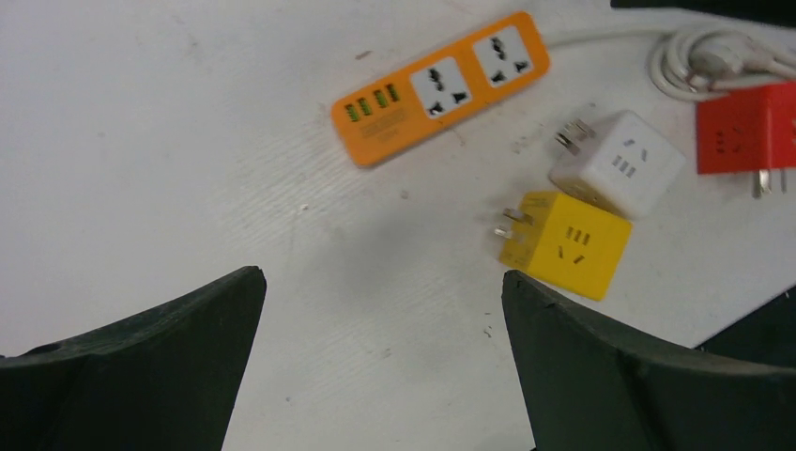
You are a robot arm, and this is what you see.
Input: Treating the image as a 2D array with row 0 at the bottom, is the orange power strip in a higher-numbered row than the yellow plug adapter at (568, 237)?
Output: yes
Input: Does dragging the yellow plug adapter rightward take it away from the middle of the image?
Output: yes
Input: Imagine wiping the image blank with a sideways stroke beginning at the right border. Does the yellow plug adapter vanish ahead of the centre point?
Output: yes
